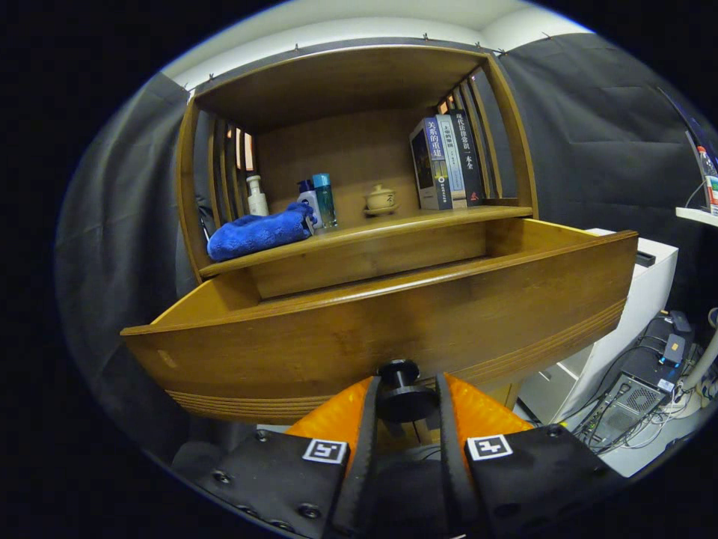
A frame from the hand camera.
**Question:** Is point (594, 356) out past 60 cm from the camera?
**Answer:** no

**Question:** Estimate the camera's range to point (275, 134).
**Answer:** approximately 61.9 cm

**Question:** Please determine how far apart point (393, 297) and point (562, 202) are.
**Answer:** approximately 129.7 cm

